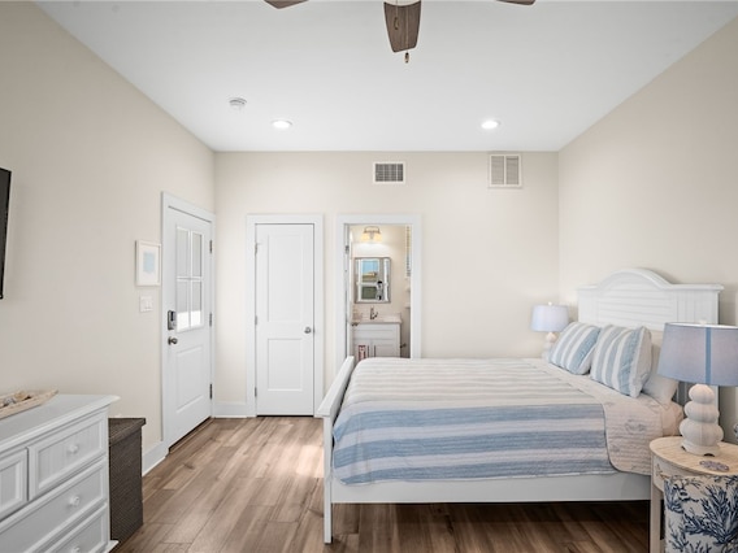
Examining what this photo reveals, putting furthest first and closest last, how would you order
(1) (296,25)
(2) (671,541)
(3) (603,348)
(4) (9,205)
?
(3) (603,348) → (1) (296,25) → (4) (9,205) → (2) (671,541)

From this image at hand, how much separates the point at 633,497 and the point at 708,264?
139 centimetres

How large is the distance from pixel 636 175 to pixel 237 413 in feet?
13.7

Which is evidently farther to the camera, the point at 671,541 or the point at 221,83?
the point at 221,83

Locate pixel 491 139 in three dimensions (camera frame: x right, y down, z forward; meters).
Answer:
(1.17, -1.31, 4.05)

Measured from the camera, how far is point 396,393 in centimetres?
256

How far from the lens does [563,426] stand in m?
2.33

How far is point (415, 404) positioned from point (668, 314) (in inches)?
66.9

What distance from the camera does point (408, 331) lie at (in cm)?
613

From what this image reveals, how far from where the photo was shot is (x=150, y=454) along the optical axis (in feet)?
10.2

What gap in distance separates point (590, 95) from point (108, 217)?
347 centimetres

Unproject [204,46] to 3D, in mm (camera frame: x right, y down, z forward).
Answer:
(-959, -1344, 2439)

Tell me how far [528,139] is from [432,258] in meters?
1.46

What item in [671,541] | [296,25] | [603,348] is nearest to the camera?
[671,541]

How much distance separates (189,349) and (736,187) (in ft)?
13.3

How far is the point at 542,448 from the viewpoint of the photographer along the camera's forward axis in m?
2.31

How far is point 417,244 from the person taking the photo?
4389mm

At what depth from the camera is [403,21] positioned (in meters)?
1.88

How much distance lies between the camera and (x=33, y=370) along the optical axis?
2.06 m

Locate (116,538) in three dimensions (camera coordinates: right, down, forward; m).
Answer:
(-1.33, 1.37, 2.19)

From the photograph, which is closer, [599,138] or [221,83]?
[221,83]

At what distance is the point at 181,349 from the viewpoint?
3643 mm

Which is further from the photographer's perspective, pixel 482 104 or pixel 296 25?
pixel 482 104
